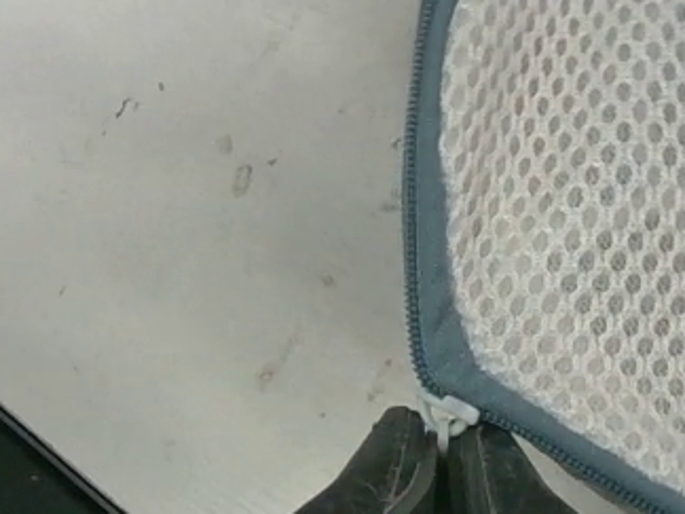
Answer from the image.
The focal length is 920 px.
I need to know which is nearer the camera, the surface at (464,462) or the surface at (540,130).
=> surface at (464,462)
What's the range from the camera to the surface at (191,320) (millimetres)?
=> 309
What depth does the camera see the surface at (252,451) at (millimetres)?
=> 283
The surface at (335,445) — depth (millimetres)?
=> 274
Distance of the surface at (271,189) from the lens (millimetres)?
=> 317
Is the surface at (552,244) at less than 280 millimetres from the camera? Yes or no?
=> Yes.
